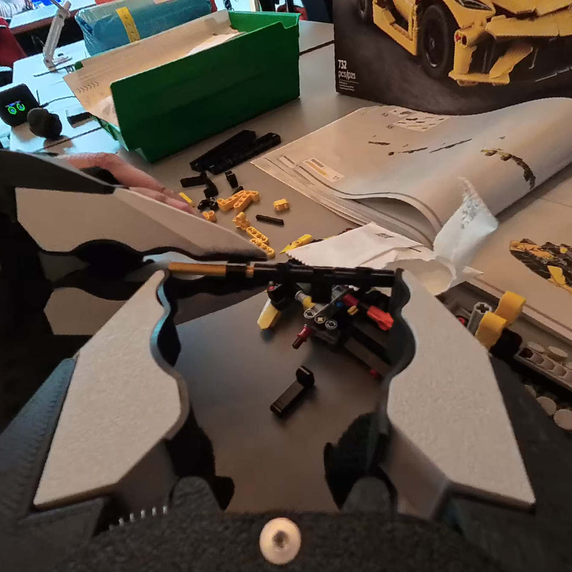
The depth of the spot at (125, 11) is thirty-nine inches.
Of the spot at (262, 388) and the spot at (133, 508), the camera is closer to the spot at (133, 508).
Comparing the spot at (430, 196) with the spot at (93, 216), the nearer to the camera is the spot at (93, 216).
